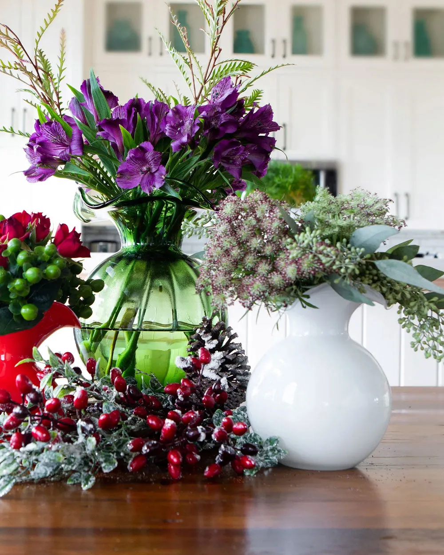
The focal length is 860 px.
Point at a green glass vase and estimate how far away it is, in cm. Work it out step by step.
Location: (144, 295)
Edges: (133, 375), (160, 199)
Apparent size = √((160 − 133)² + (375 − 199)²) = 178 px
Actual size ≈ 22.6 cm
Distance from the camera = focal length × actual size ÷ apparent size = 860 × 22.6 ÷ 178 = 109.2 cm
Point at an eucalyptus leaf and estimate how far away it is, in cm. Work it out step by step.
Location: (371, 237)
Edges: (350, 243), (397, 229)
Apparent size = √((397 − 350)² + (243 − 229)²) = 49 px
Actual size ≈ 4.9 cm
Distance from the camera = focal length × actual size ÷ apparent size = 860 × 4.9 ÷ 49 = 86.0 cm
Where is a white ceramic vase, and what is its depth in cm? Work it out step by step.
Location: (319, 388)
Edges: (313, 288), (326, 468)
Apparent size = √((326 − 313)² + (468 − 288)²) = 180 px
Actual size ≈ 18.8 cm
Distance from the camera = focal length × actual size ÷ apparent size = 860 × 18.8 ÷ 180 = 89.8 cm
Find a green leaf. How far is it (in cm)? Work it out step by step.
Location: (99, 98)
Edges: (91, 69), (106, 119)
Apparent size = √((106 − 91)² + (119 − 69)²) = 52 px
Actual size ≈ 6.4 cm
Distance from the camera = focal length × actual size ÷ apparent size = 860 × 6.4 ÷ 52 = 105.8 cm
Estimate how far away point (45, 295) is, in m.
0.979
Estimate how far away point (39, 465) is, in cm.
84.0
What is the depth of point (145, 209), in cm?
110.7
